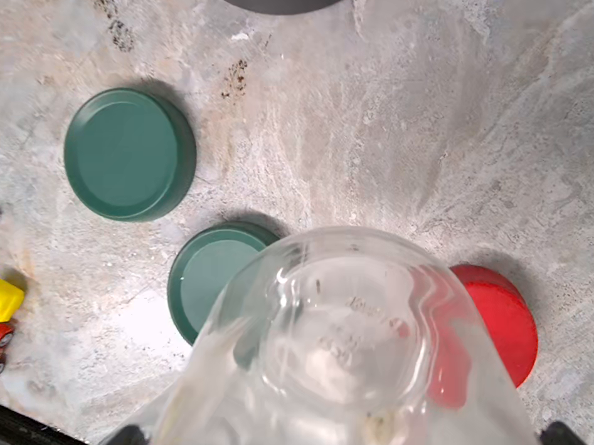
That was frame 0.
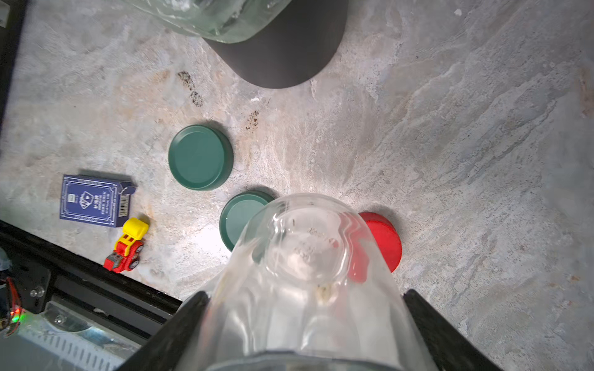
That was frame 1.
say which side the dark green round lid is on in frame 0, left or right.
left

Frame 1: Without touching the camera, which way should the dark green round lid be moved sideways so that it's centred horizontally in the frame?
right

